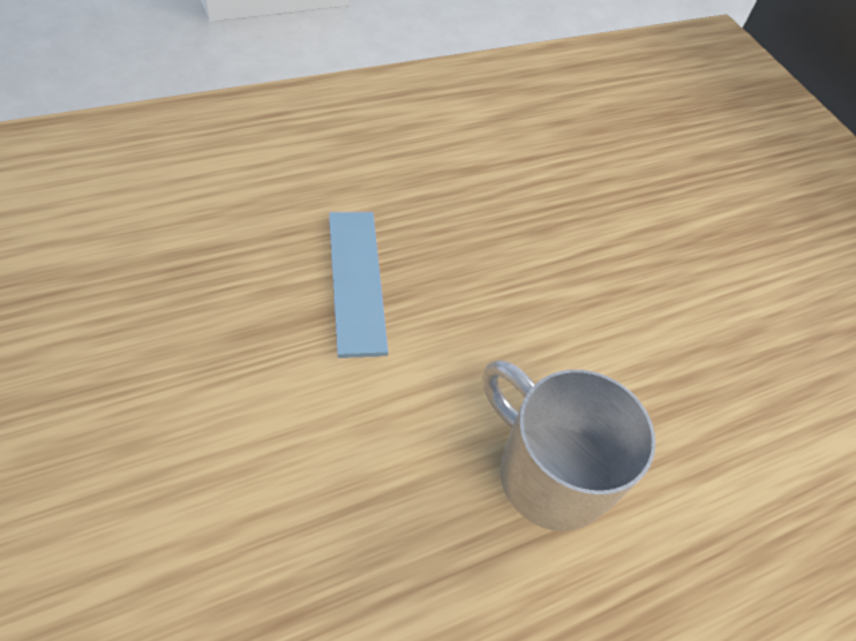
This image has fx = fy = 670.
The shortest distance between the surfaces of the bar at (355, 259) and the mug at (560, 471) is 7.0 centimetres.
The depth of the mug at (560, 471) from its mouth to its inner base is 6.2 centimetres.
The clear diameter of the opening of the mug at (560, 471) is 7.1 centimetres.
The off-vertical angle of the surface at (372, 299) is 90°.
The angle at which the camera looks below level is 53°.
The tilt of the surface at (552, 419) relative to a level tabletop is 84°.
